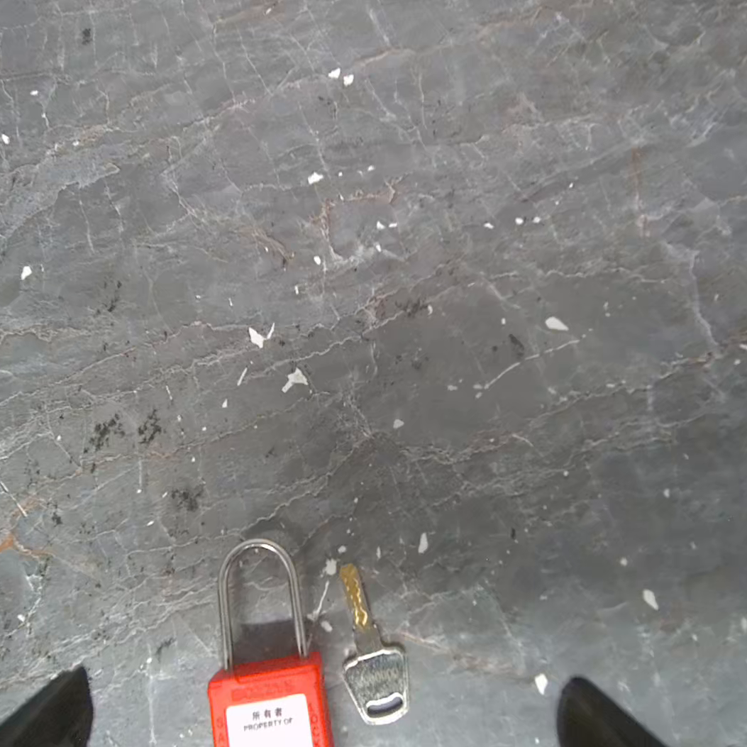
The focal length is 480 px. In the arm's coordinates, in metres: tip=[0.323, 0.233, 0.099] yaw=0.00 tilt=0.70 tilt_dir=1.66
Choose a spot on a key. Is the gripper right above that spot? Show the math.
Key: at (373, 663)
Going straight down, the gripper lands at: (337, 624)
Offset right in the picture ≈ 0.013 m
Offset up in the picture ≈ -0.013 m
Picture right, in the arm's axes = (cos(yaw), sin(yaw)) = (cos(0.00), sin(0.00)) = (1.000, 0.000)
Picture up, in the arm's axes = (-sin(yaw), cos(yaw)) = (0.000, 1.000)
Move = offset right × picture right + offset up × picture up = 0.013 × (1.000, 0.000) + (-0.013) × (0.000, 1.000) = (0.013, -0.013) m
Goal = tip + move = (0.323, 0.233) + (0.013, -0.013) = (0.336, 0.220) m
Length of the move = √(0.013² + (-0.013)²) = 0.018 m
Lined up (within 0.02 m)? 0.018 < 0.02, so yes
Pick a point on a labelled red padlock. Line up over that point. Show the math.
Labelled red padlock: at (274, 744)
Going straight down, the gripper lands at: (337, 624)
Offset right in the picture ≈ -0.020 m
Offset up in the picture ≈ -0.033 m
Picture right, in the arm's axes = (cos(yaw), sin(yaw)) = (cos(0.00), sin(0.00)) = (1.000, 0.000)
Picture up, in the arm's axes = (-sin(yaw), cos(yaw)) = (0.000, 1.000)
Move = offset right × picture right + offset up × picture up = -0.020 × (1.000, 0.000) + (-0.033) × (0.000, 1.000) = (-0.020, -0.033) m
Goal = tip + move = (0.323, 0.233) + (-0.020, -0.033) = (0.303, 0.200) m
Length of the move = √((-0.020)² + (-0.033)²) = 0.039 m
Lined up before the move (within 0.02 m)? 0.039 ≥ 0.02, so no
